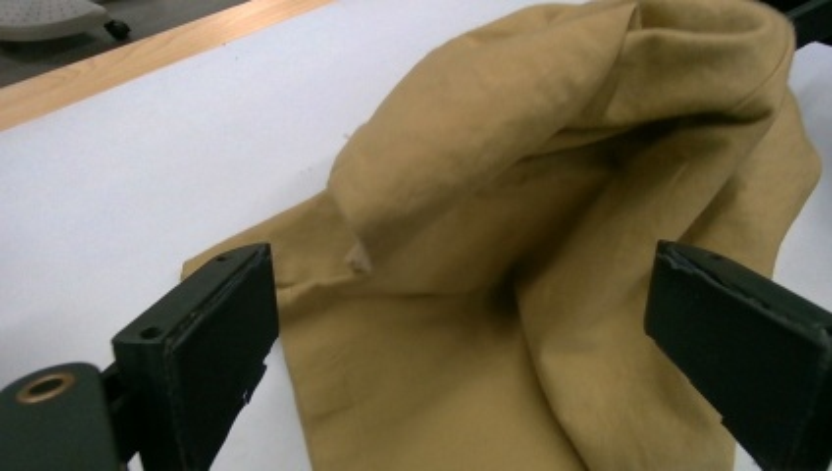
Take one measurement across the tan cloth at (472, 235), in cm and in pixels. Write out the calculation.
Actual size ~ 25.5 cm
Edge pixels: (236, 235), (781, 235)
Apparent size = 781 - 236 = 545 px
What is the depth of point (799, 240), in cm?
25.1
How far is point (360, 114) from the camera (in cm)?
31.4
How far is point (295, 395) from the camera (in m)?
0.20
